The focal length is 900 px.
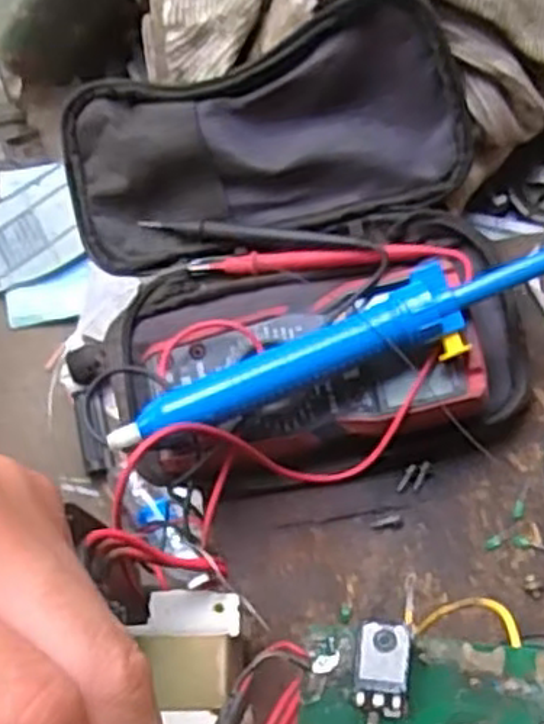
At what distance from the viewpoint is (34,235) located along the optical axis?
153.7cm

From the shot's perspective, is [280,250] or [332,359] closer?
[332,359]

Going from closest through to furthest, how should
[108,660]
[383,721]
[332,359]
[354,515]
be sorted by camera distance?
[108,660]
[383,721]
[332,359]
[354,515]

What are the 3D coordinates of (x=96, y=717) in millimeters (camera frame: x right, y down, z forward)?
(-31, 63, 157)

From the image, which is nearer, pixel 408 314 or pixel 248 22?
pixel 408 314

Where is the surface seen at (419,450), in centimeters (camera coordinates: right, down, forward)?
(8.4, 5.1, 50.6)

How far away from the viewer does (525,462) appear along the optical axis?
0.514 metres

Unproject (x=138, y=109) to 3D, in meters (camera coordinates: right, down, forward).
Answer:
(-0.078, -0.148, 0.561)

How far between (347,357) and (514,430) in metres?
0.125

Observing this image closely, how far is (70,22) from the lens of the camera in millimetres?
1518

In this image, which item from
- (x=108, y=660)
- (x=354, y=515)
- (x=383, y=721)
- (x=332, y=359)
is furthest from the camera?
(x=354, y=515)

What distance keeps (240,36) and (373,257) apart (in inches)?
5.97

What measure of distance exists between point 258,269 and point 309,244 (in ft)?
0.111

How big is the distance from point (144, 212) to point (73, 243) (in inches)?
39.13

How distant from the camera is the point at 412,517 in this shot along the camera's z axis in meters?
0.509

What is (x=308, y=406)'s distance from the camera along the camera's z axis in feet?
1.621

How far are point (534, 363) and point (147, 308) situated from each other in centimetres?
23.4

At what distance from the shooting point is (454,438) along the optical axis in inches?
19.95

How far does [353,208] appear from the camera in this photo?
54.1cm

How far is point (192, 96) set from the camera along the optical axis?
543 millimetres

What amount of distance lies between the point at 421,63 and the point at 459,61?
0.022 meters

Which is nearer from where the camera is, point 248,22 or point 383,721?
point 383,721

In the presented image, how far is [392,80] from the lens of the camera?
519 millimetres
